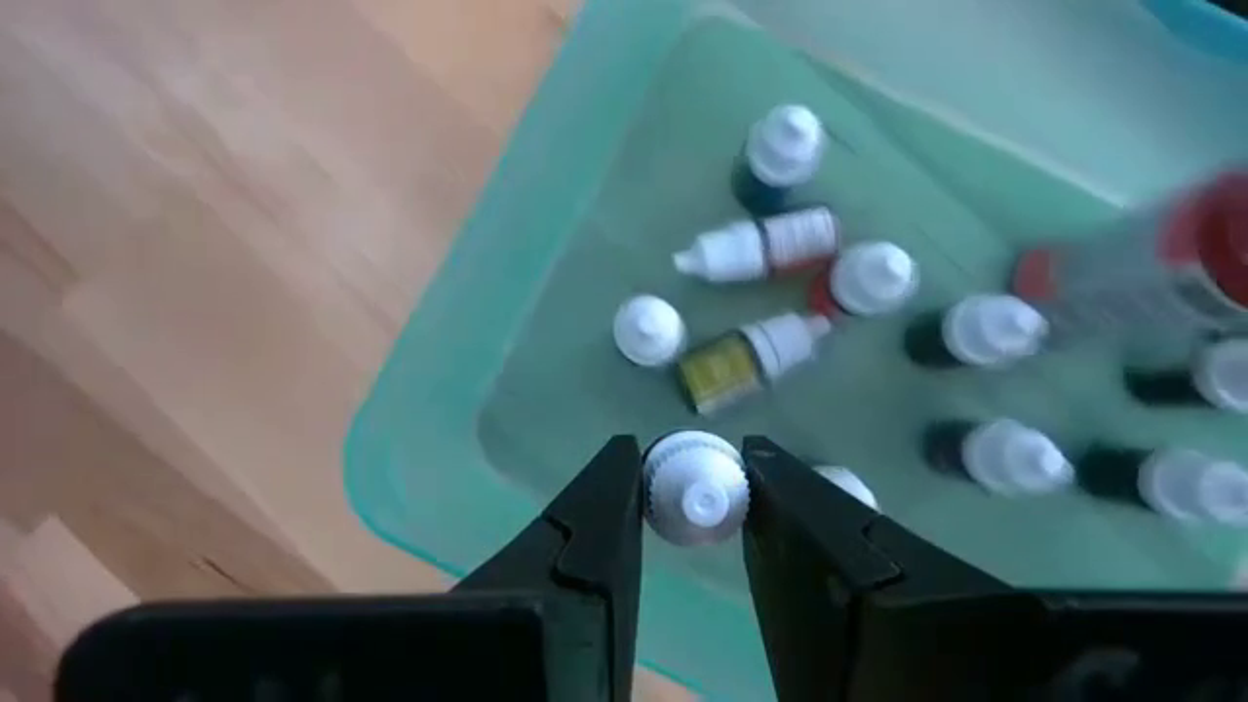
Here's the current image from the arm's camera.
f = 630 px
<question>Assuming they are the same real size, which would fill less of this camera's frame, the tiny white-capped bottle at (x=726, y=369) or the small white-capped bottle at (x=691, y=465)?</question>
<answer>The tiny white-capped bottle</answer>
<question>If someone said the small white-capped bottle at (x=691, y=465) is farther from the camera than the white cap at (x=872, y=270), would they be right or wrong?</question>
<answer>Wrong</answer>
